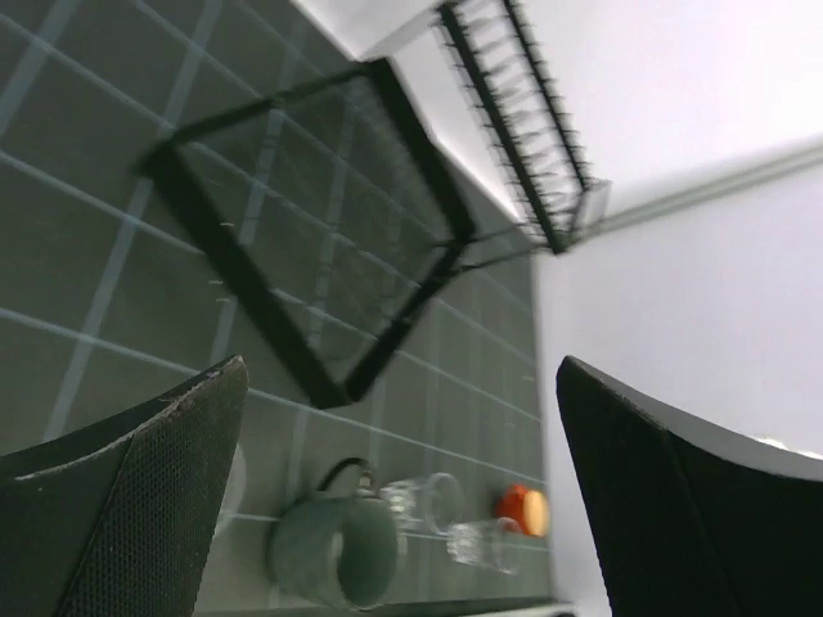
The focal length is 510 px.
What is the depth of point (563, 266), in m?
1.105
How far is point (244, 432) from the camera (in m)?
0.452
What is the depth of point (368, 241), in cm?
65.5
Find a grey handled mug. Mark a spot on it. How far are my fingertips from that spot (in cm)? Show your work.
Where the fingertips would meet: at (401, 373), depth ≈ 14.9 cm
Grey handled mug: at (313, 568), depth ≈ 40.0 cm
Ahead = object depth - fingertip depth = 40.0 - 14.9 = 25.1 cm
Right of the fingertips ≈ -7.6 cm
Down from the fingertips ≈ 18.7 cm
Distance = √(ahead² + right² + down²) = √(25.1² + (-7.6)² + 18.7²) = 32.2 cm
